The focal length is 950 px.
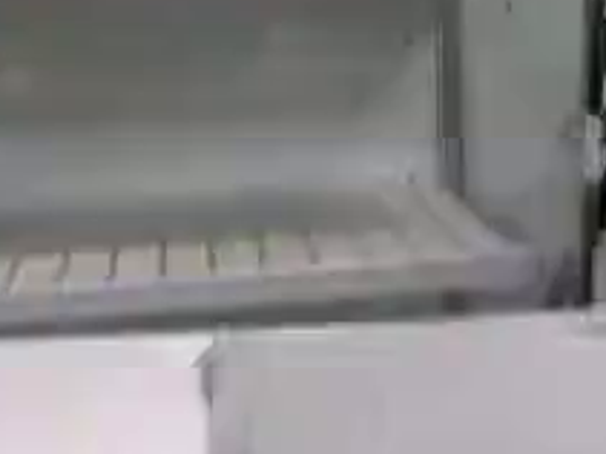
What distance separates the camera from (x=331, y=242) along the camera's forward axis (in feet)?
3.85

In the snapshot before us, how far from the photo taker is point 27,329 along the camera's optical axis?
1041mm

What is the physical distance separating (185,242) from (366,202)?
28.1 centimetres

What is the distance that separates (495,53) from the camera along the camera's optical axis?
3.970ft

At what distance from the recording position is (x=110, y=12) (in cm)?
132.3

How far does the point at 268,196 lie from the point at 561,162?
481mm

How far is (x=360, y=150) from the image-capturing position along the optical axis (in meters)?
1.42

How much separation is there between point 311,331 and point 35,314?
0.44m

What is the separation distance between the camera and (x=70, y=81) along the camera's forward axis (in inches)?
52.62

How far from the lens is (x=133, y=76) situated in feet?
4.42

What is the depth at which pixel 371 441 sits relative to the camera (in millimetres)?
534

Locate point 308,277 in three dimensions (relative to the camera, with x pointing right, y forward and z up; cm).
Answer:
(0.6, 105.8, -5.7)

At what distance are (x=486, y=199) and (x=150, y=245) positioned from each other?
0.45 meters

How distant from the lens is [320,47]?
4.510 ft

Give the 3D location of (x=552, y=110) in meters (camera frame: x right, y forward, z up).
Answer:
(0.269, 1.036, 0.125)

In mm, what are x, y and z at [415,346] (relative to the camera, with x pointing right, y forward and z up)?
(78, 669, -85)
